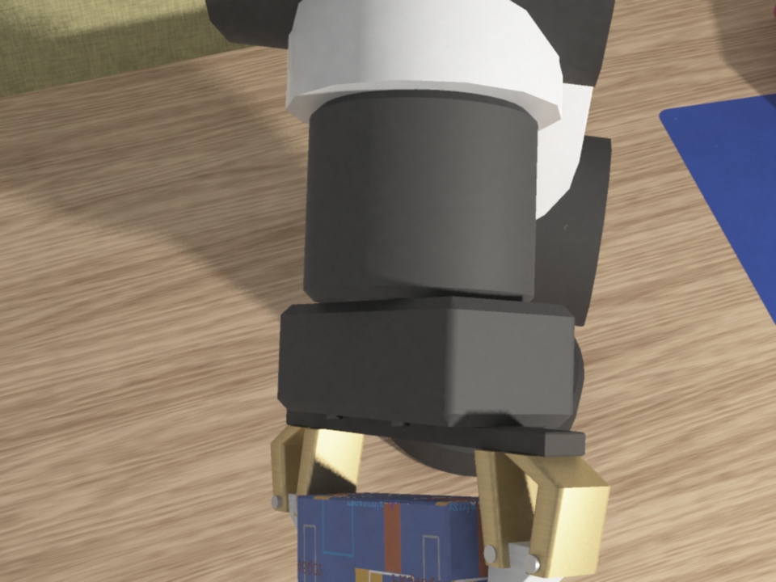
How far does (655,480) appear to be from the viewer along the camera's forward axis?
0.725 metres

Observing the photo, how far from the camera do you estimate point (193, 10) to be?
120.5 cm

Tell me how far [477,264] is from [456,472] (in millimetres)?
432

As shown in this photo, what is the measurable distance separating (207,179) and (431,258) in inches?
24.42

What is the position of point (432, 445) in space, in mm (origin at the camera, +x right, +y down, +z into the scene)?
(27, 96, 707)

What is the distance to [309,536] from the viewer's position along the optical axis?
0.351 metres

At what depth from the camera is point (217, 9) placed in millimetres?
331

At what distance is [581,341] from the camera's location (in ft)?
2.614

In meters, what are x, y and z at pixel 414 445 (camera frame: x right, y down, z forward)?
(0.017, 0.098, 0.719)

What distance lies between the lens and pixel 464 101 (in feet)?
1.007

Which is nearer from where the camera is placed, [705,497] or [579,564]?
[579,564]

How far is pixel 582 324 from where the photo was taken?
622 millimetres

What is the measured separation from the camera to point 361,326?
12.54 inches

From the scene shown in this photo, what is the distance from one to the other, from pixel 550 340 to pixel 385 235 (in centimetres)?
5.2

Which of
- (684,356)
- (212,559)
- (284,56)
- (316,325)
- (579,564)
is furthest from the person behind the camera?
(284,56)

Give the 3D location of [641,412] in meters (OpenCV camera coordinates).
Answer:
(0.168, 0.081, 0.758)

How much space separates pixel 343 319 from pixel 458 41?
0.277 ft

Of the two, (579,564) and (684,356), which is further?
(684,356)

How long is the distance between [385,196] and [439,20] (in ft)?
0.158

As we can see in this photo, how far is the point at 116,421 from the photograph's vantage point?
75.0 centimetres

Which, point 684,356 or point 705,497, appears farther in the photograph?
point 684,356

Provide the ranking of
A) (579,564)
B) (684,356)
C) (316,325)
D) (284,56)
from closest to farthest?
(579,564), (316,325), (684,356), (284,56)

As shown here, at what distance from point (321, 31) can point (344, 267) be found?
0.214ft
